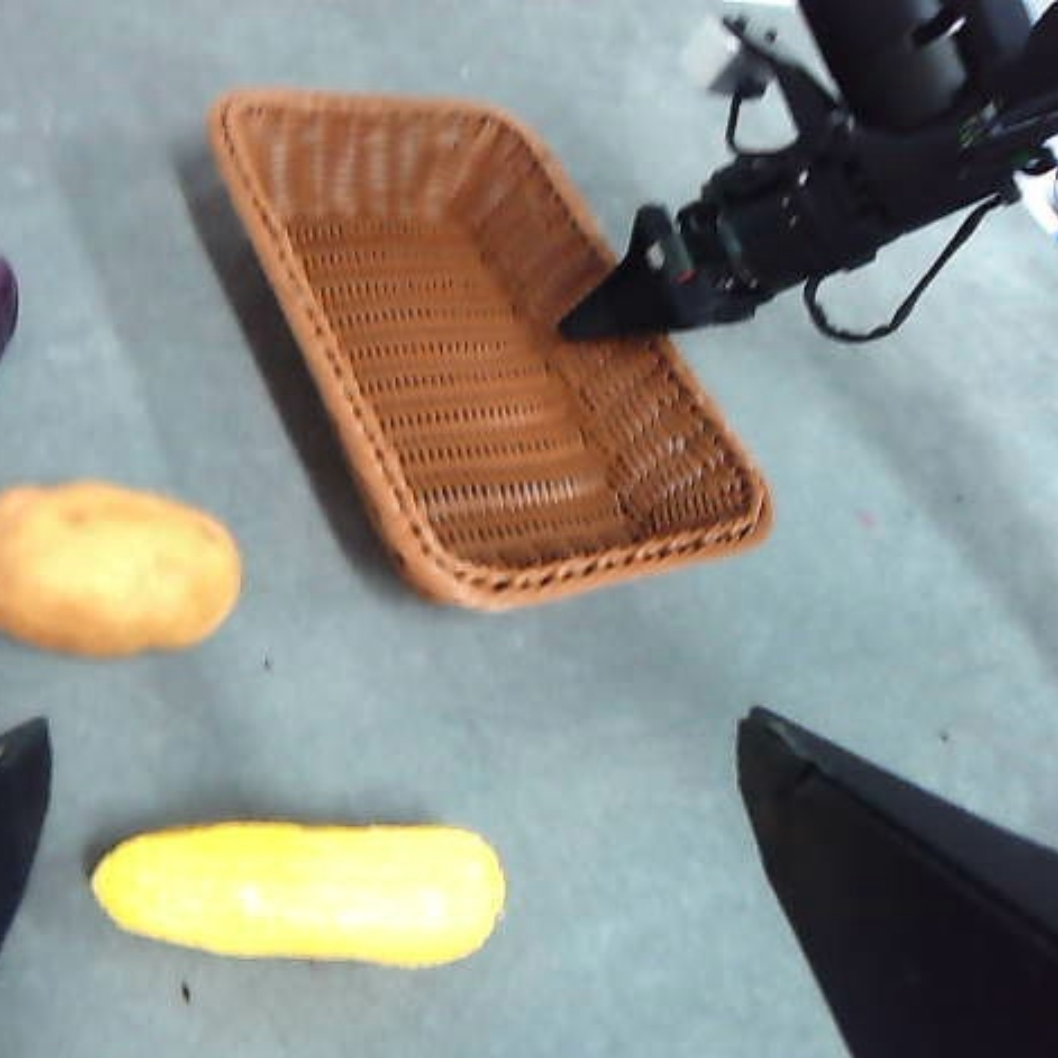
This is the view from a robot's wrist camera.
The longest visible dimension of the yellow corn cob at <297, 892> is 136 mm.
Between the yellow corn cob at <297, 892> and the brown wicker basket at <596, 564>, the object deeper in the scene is the brown wicker basket.
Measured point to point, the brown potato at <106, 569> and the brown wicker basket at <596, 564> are 189 mm apart.
